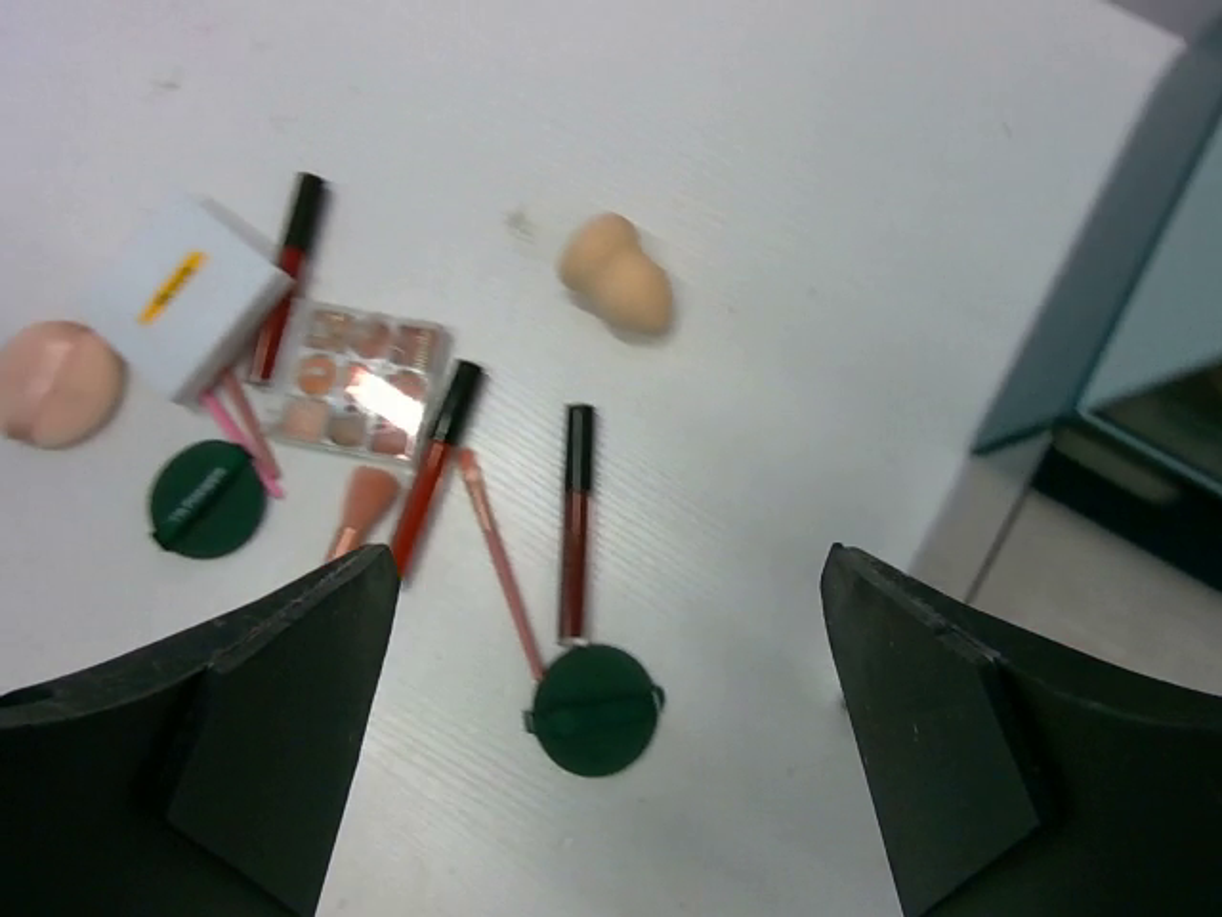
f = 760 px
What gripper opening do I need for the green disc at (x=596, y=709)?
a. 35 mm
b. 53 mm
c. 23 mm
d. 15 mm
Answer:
b. 53 mm
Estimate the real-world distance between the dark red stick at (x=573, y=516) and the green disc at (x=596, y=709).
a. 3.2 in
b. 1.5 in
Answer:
a. 3.2 in
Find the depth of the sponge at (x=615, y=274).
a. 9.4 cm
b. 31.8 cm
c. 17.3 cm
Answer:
b. 31.8 cm
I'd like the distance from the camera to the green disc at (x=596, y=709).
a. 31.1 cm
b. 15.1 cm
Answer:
a. 31.1 cm
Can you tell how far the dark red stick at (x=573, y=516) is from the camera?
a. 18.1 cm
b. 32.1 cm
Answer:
b. 32.1 cm
